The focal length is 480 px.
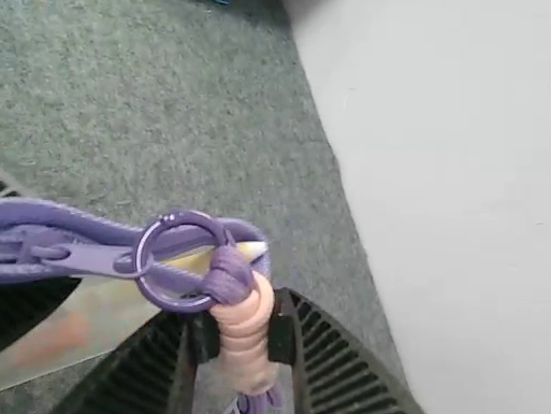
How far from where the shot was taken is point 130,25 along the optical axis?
0.44 m

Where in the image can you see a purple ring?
(179, 261)

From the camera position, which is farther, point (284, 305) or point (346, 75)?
point (346, 75)

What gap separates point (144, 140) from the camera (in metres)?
0.41

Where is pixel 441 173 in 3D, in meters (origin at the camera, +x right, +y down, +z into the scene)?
(0.153, -0.031, 0.444)

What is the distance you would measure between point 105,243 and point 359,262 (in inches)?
16.21

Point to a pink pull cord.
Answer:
[244,319]

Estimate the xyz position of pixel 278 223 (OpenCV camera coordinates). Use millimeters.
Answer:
(3, 15, 461)

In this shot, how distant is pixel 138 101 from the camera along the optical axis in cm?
41.7

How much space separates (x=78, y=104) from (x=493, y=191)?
34.6 cm

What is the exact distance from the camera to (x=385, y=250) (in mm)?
499

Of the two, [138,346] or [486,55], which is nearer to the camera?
[138,346]

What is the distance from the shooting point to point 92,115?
388 millimetres

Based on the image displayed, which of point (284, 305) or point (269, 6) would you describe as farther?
point (269, 6)

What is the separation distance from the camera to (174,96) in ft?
1.44

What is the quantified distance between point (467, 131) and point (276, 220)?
0.619ft

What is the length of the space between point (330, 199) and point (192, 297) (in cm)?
41.1

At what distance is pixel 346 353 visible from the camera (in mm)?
97

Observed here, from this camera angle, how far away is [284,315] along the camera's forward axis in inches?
4.25
